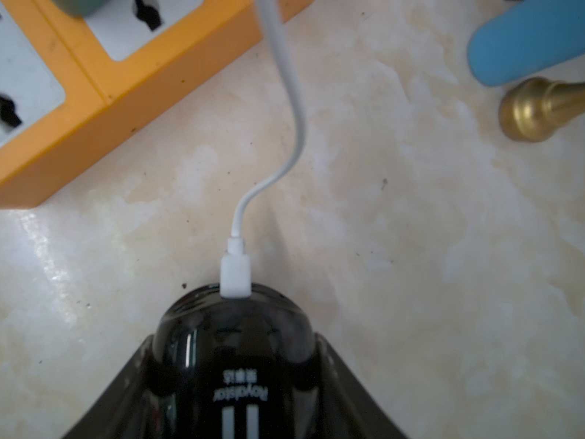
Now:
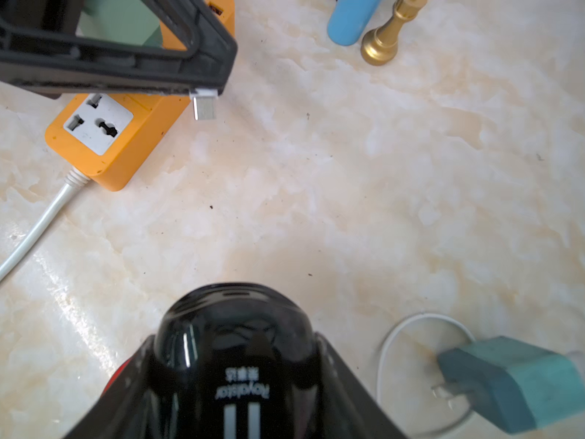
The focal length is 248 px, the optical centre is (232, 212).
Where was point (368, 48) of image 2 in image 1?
[522, 106]
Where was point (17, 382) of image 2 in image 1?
out of view
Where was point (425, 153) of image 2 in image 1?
[511, 299]
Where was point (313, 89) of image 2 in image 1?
[408, 141]
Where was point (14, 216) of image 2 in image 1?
out of view
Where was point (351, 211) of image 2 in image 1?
[385, 353]
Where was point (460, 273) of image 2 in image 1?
out of view
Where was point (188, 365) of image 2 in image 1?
moved
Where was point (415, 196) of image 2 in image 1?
[472, 356]
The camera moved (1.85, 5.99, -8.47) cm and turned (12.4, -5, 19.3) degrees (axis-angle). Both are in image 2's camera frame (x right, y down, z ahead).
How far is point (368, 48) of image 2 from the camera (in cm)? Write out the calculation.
Match in image 1: (522, 106)
Lens distortion: small, but non-square pixels can throw off triangulation
Depth ≈ 20.5 cm
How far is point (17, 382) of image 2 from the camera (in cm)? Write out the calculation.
Match in image 1: out of view, so can't triangulate
Depth ≈ 16.0 cm
